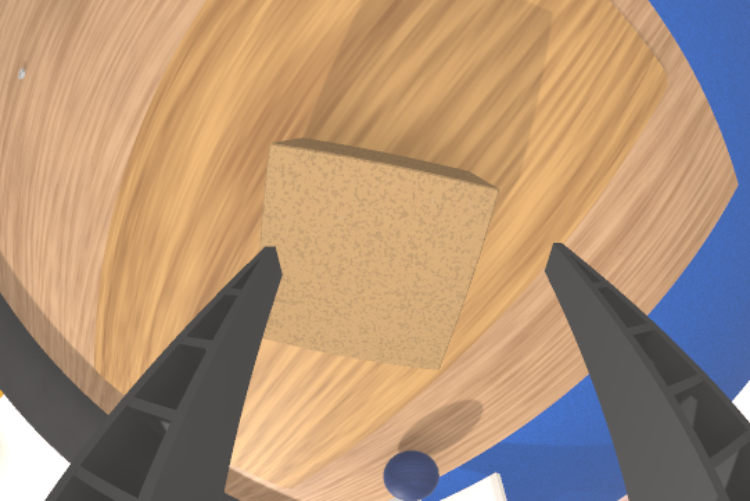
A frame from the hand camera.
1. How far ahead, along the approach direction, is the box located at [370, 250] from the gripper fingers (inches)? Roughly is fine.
1
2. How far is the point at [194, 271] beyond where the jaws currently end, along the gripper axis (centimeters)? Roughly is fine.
7
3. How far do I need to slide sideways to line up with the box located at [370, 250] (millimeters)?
left: 19
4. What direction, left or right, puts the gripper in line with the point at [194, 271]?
left
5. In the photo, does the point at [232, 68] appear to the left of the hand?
yep
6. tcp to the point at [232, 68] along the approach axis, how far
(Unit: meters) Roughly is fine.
0.11
